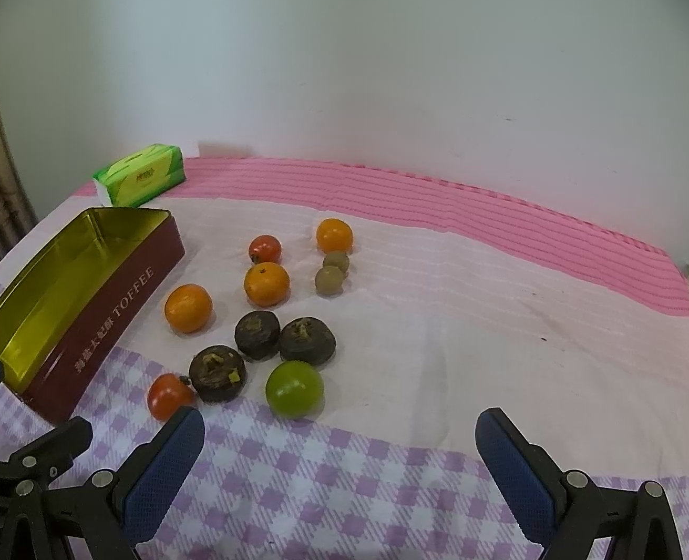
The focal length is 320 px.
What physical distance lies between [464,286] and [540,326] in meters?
0.083

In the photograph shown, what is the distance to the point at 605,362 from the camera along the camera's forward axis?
9.07 inches

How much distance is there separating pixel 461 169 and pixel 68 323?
0.544 metres

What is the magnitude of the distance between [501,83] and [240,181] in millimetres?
398

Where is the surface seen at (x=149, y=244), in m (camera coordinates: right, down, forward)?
(-0.182, -0.038, 0.265)

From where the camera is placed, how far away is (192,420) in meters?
0.091

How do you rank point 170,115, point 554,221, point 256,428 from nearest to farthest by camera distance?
point 256,428 < point 554,221 < point 170,115

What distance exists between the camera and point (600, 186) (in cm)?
37.5

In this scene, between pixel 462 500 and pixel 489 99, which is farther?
pixel 489 99

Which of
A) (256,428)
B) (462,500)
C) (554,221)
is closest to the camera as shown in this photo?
(462,500)

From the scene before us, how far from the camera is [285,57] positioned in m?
0.398

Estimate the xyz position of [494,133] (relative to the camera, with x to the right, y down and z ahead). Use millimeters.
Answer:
(212, -215, 396)

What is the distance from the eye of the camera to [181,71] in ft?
1.414

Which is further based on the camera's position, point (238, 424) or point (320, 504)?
point (238, 424)

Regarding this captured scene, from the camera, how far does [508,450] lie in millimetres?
75

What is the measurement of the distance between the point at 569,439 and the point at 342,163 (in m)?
0.466

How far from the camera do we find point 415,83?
38.5 cm

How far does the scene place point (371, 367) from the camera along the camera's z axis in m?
0.227

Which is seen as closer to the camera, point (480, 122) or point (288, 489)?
point (288, 489)

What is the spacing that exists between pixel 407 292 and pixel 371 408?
0.117 metres

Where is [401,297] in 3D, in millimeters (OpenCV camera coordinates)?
(50, 15, 281)

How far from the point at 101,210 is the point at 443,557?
0.481 meters

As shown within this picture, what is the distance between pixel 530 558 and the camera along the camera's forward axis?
11.8 cm
